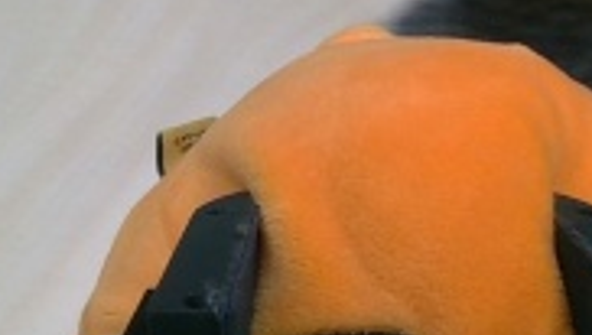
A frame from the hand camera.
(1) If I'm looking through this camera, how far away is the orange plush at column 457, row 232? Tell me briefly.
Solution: About 3.3 inches.
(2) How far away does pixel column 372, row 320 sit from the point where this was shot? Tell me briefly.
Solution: Estimated at 3.2 inches.
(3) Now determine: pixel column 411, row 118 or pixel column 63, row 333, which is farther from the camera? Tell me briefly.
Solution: Pixel column 63, row 333 is deeper.
